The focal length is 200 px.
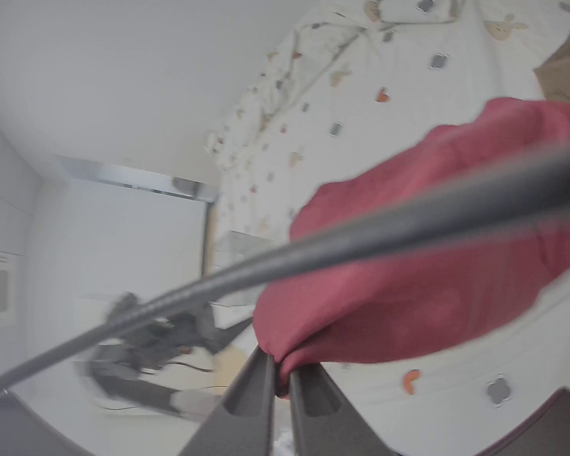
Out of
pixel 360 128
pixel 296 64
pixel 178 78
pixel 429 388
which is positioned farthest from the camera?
pixel 178 78

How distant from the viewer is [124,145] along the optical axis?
1.547 m

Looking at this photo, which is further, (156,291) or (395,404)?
(156,291)

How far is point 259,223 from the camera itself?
30.79 inches

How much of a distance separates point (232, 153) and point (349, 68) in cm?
87.4

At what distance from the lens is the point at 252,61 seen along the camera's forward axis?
91.0cm

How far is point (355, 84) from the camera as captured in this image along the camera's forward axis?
1.447 feet

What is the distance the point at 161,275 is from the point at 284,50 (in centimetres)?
309.9

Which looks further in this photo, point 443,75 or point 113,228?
point 113,228

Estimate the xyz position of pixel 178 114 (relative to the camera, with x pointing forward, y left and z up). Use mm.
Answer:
(1284, 786, 840)

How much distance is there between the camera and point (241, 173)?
1072mm

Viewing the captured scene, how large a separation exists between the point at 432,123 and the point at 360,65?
0.295 meters

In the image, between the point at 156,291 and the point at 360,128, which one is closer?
the point at 360,128

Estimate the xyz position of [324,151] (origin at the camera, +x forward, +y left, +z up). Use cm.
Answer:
(51.7, -10.4, 20.4)

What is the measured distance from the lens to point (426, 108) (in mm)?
285

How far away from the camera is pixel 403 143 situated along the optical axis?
12.83 inches

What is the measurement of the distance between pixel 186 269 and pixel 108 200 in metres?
1.665

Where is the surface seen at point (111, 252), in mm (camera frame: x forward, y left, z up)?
(2343, 2492, -329)

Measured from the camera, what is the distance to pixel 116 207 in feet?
8.308

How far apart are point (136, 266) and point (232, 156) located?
2.478 m

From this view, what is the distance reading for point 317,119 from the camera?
559 mm

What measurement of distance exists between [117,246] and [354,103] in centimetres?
332.0

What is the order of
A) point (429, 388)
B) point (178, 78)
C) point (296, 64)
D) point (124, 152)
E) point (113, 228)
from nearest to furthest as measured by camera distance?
point (429, 388) < point (296, 64) < point (178, 78) < point (124, 152) < point (113, 228)
